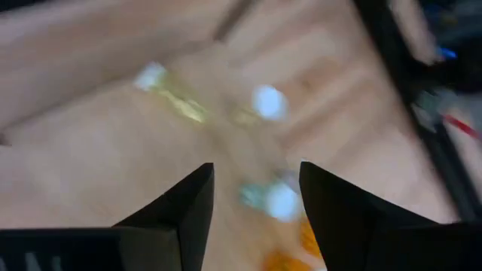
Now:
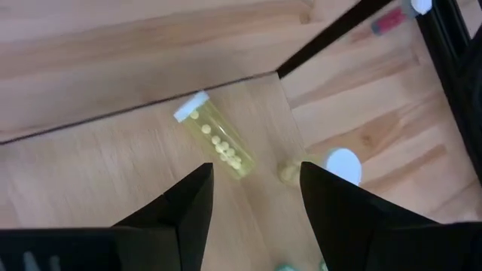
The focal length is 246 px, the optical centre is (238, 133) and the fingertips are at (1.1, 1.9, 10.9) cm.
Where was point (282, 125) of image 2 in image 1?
[226, 80]
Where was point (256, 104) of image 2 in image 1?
[202, 66]
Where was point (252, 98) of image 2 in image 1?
[197, 62]
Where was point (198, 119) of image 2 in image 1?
[157, 85]
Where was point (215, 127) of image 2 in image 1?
[172, 90]
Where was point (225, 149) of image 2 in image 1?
[184, 106]
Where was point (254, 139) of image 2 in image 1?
[206, 94]
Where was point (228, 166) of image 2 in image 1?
[188, 117]
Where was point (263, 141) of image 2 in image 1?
[213, 95]
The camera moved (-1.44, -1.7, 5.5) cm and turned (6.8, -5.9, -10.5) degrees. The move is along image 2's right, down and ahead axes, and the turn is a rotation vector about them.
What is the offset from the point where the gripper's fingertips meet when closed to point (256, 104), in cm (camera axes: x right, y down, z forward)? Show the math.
Match in image 1: (202, 66)
Lens distortion: small
With the camera's turn undone = (202, 66) rotated by (-6.8, 5.9, 10.5) degrees = (238, 94)
Parallax in x = 238 - 256 = -18 px
Pixels from centre = 238 - 238 = 0 px
Depth = (focal length × move right - pixels from centre × move ahead) / parallax = (246 × (-1.44) - 0 × 5.5) / (-18) = (-354.24 - 0) / (-18) = -354.24 / (-18) = 19.7 cm
Right of the camera = (x - centre x) × depth / focal length = (256 - 238) × 19.7 / 246 = 1.4 cm
Down from the camera = (y - centre y) × depth / focal length = (104 - 133) × 19.7 / 246 = -2.3 cm
Offset = (right, down, depth) - fingertips = (1.4, -2.3, 19.7) - (1.1, 1.9, 10.9) = (0.3, -4.2, 8.8) cm
Between the fingers? no
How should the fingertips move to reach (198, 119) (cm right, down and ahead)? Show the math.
Match in image 1: (157, 85)
Lens distortion: small
With the camera's turn undone = (157, 85) rotated by (-6.8, 5.9, 10.5) degrees = (192, 104)
Parallax in y = 104 - 119 = -15 px
Pixels from centre = 104 - 133 = -29 px
Depth = (focal length × move down - pixels from centre × move ahead) / parallax = (246 × (-1.7) - (-29) × 5.5) / (-15) = (-418.2 - (-159.5)) / (-15) = -258.7 / (-15) = 17.2 cm
Right of the camera = (x - centre x) × depth / focal length = (198 - 238) × 17.2 / 246 = -2.8 cm
Down from the camera = (y - centre y) × depth / focal length = (119 - 133) × 17.2 / 246 = -1.0 cm
Offset = (right, down, depth) - fingertips = (-2.8, -1.0, 17.2) - (1.1, 1.9, 10.9) = (-3.9, -2.9, 6.3) cm
Between the fingers? no
